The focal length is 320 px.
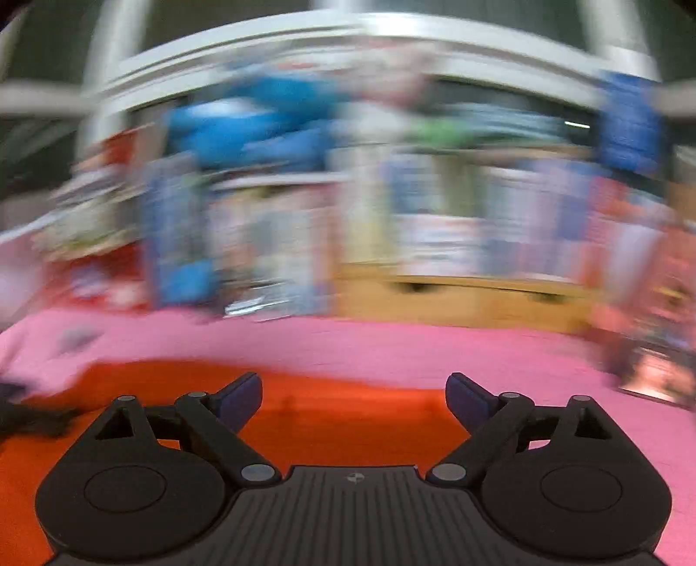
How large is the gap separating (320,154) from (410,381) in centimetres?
38.3

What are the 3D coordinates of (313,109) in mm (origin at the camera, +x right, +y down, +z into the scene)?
(-69, -313, 468)

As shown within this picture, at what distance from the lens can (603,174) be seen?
16.92 inches

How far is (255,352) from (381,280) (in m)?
0.222

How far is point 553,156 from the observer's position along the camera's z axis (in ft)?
1.463

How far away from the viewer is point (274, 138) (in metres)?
0.502

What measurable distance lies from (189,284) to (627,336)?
0.708 meters

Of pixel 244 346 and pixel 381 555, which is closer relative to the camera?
pixel 381 555

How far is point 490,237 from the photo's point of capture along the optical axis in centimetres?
47.6

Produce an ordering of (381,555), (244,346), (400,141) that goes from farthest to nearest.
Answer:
(400,141)
(244,346)
(381,555)

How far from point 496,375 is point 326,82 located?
1.654 feet

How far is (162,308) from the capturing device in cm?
55.0

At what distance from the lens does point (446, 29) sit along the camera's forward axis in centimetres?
48.0

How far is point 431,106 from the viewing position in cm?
54.3

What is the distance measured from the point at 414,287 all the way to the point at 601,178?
0.410 meters

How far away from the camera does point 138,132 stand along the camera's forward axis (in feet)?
1.551

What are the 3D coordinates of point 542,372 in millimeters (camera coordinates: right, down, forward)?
(253, 97, 383)

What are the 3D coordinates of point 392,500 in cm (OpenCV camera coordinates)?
(0.6, 3.5, 4.9)

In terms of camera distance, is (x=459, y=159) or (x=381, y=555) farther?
(x=459, y=159)

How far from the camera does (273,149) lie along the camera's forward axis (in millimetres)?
508

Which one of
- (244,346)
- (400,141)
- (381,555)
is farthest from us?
(400,141)

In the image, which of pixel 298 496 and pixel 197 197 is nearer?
pixel 298 496

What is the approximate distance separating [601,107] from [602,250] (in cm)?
36.8
